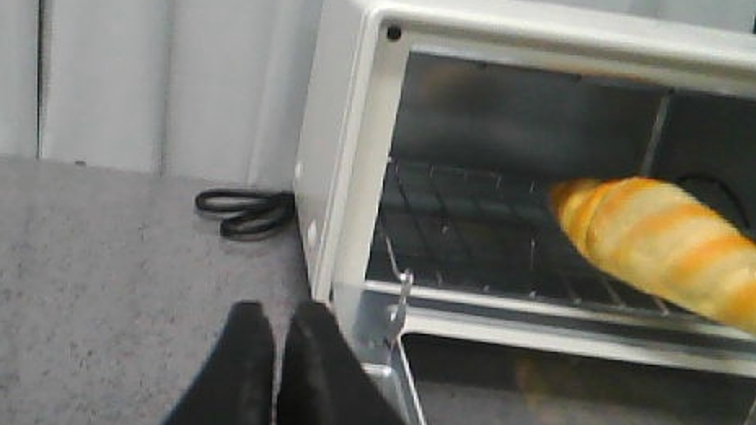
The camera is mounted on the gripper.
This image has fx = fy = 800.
end effector line-up move for the oven (metres): 0.177 right / 0.224 down
fingertip plane to the oven (metres): 0.255
